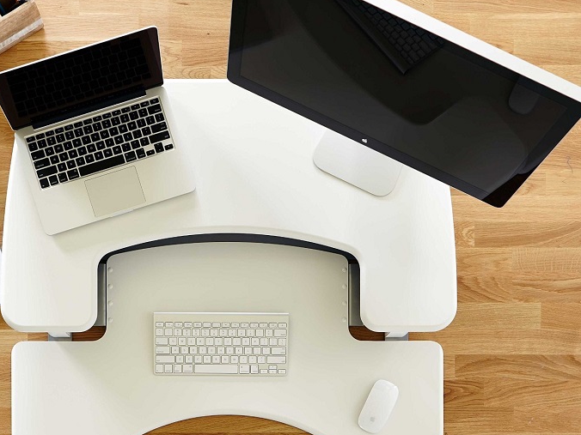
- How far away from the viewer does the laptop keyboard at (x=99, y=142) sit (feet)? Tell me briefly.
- Maybe 5.9 feet.
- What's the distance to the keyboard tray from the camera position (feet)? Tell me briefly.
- Estimated at 6.3 feet.
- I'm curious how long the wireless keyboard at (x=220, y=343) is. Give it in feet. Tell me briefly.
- around 0.9 feet
